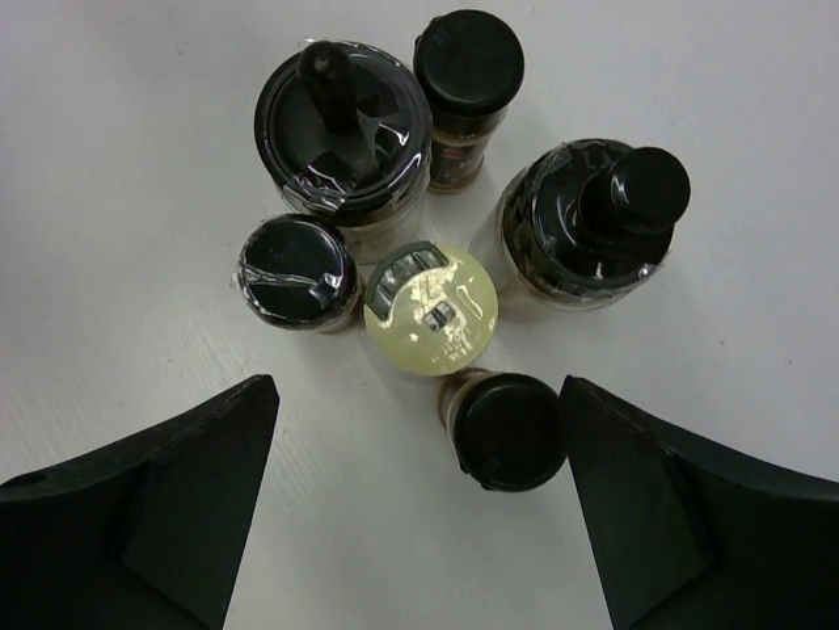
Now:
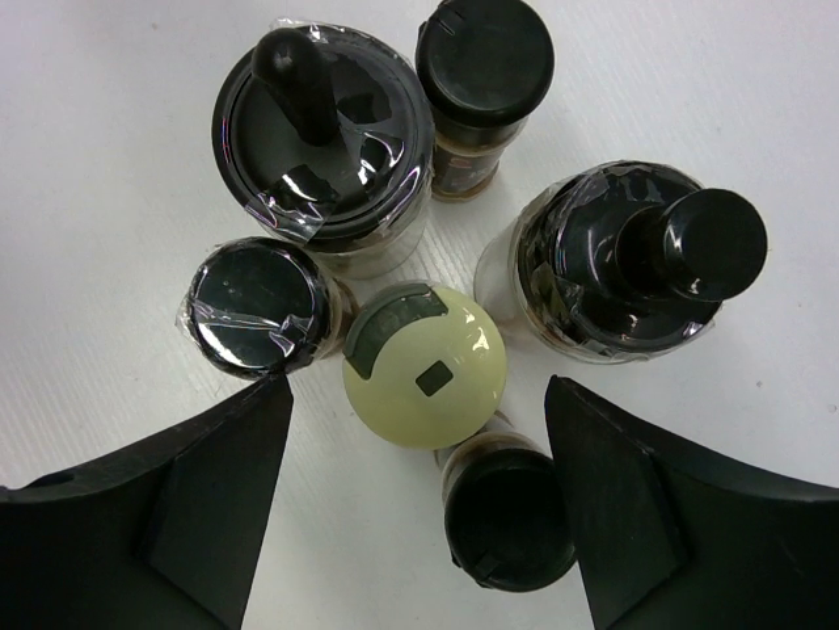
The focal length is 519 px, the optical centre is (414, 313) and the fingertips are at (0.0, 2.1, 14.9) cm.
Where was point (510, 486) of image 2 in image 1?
[507, 402]
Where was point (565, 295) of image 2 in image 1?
[542, 245]
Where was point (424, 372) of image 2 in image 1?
[431, 311]
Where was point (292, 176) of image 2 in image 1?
[321, 160]
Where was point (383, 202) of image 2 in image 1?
[394, 179]
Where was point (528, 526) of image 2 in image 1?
[523, 434]
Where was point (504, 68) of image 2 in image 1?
[484, 69]
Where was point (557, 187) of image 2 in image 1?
[532, 164]
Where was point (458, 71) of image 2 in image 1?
[448, 72]
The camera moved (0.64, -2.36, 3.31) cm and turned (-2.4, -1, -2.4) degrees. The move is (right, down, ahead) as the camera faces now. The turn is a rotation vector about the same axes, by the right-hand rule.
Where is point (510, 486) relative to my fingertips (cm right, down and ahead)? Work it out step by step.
In image 1: (507, 402)
Lens distortion: small
Corrected for the turn = (507, 402) rotated by (2.4, 1, 2.4) degrees = (512, 384)
Parallax in y = 384 - 486 = -102 px
Pixels from centre = 384 - 313 = 71 px
Depth = (focal length × move down - pixels from centre × move ahead) / parallax = (519 × (-2.36) - 71 × 3.31) / (-102) = (-1224.84 - 235.01) / (-102) = -1459.85 / (-102) = 14.3 cm
Right of the camera = (x - centre x) × depth / focal length = (510 - 414) × 14.3 / 519 = 2.6 cm
Down from the camera = (y - centre y) × depth / focal length = (486 - 313) × 14.3 / 519 = 4.8 cm
Offset = (right, down, depth) - fingertips = (2.6, 4.8, 14.3) - (0.0, 2.1, 14.9) = (2.6, 2.7, -0.6) cm
If I closed now, would that point be between the fingertips? maybe
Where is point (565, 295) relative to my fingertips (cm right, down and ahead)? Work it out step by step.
In image 1: (542, 245)
Lens distortion: small
Corrected for the turn = (542, 245) rotated by (2.4, 1, 2.4) degrees = (556, 228)
Parallax in y = 228 - 295 = -67 px
Pixels from centre = 228 - 313 = -85 px
Depth = (focal length × move down - pixels from centre × move ahead) / parallax = (519 × (-2.36) - (-85) × 3.31) / (-67) = (-1224.84 - (-281.35)) / (-67) = -943.49 / (-67) = 14.1 cm
Right of the camera = (x - centre x) × depth / focal length = (565 - 414) × 14.1 / 519 = 4.1 cm
Down from the camera = (y - centre y) × depth / focal length = (295 - 313) × 14.1 / 519 = -0.5 cm
Offset = (right, down, depth) - fingertips = (4.1, -0.5, 14.1) - (0.0, 2.1, 14.9) = (4.1, -2.6, -0.8) cm
If I closed now, would that point be between the fingertips? no
